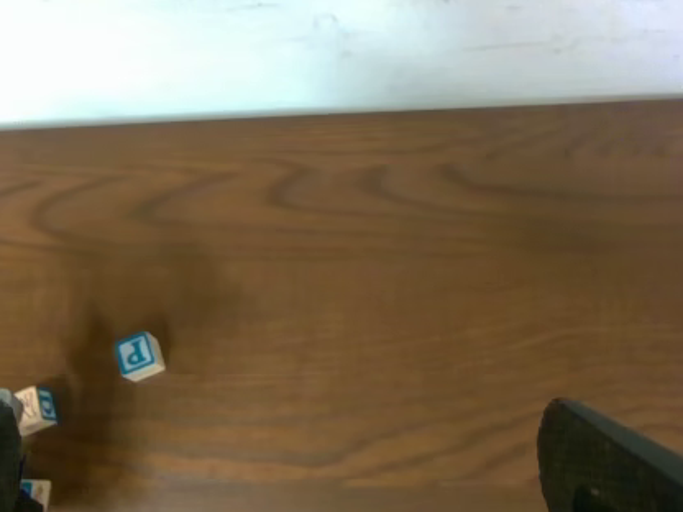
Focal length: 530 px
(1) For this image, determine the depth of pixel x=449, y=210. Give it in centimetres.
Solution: 51.5cm
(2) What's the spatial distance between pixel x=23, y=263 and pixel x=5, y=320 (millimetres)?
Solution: 58mm
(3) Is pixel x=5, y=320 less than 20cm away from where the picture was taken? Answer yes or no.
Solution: no
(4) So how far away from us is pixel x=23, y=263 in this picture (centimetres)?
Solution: 47.9cm
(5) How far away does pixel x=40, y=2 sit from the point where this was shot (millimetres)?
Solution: 426mm
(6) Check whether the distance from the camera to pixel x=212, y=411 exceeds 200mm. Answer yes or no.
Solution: yes
